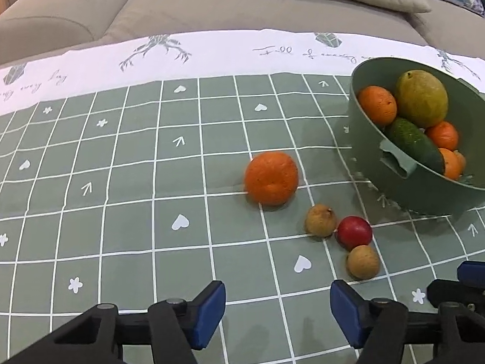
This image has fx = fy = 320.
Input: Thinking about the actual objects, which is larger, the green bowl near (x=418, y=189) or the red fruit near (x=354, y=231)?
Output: The green bowl
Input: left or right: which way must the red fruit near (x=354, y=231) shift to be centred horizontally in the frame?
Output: Left
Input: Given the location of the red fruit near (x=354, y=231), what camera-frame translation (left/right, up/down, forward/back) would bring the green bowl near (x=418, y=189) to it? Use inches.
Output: 2.1 inches to the left; 1.4 inches down; 0.4 inches forward
